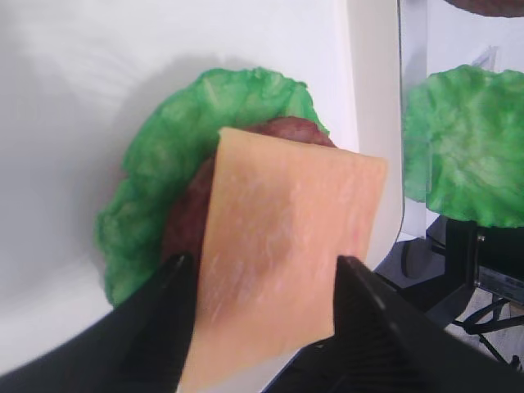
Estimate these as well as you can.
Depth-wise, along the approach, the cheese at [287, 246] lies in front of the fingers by 0.7 in.
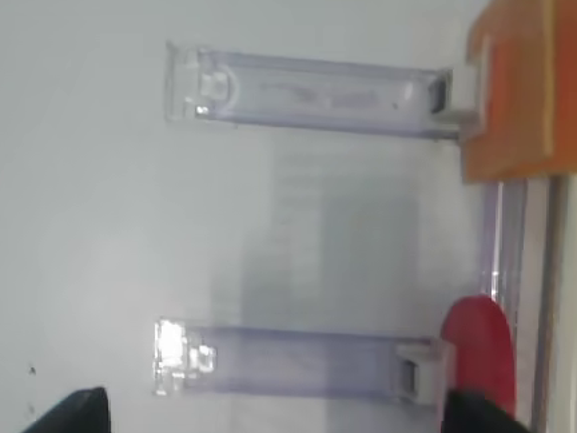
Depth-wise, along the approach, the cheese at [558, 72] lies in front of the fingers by 6.3 in.
